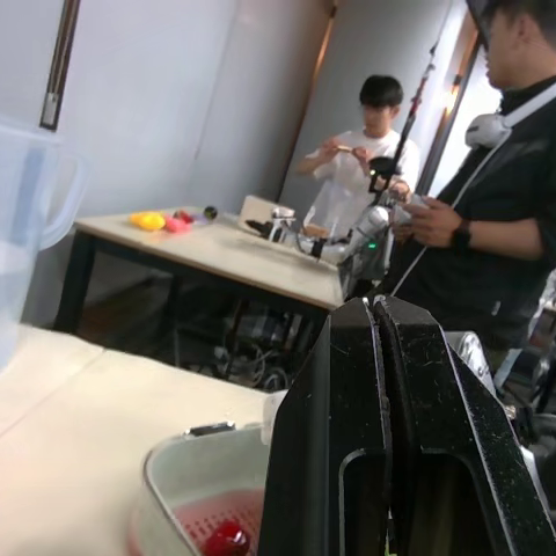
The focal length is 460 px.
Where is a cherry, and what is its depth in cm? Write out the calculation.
Pixel: (229, 539)
Edge pixels: (207, 538), (249, 538)
Size in pixels = 249 − 207 = 42 px
Actual size ≈ 3.0 cm
Depth = focal length × actual size / size in pixels = 460 × 3.0 / 42 = 32.9 cm
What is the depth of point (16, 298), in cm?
50.0
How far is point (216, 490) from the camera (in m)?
0.386
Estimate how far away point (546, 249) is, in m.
0.930
